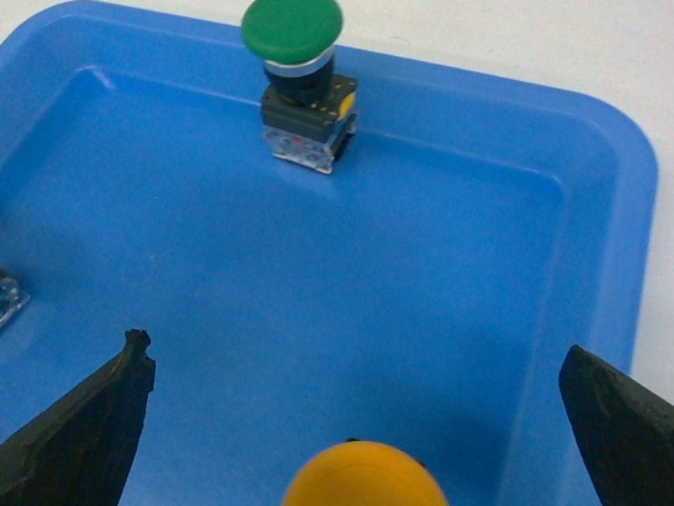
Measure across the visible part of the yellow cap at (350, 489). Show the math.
Physical size ≈ 3.3 cm
Endpoints: (288, 489), (440, 489)
Size in the image = 440 − 288 = 152 px
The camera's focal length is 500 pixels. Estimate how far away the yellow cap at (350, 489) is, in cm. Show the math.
Depth = focal length × physical size ÷ size in the image = 500 × 3.3 ÷ 152 = 10.9 cm
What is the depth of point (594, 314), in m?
0.165
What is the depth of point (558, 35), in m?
0.267
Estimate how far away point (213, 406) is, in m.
0.196
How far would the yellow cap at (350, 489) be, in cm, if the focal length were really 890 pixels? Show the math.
Depth = focal length × physical size ÷ size in the image = 890 × 3.3 ÷ 152 = 19.3 cm
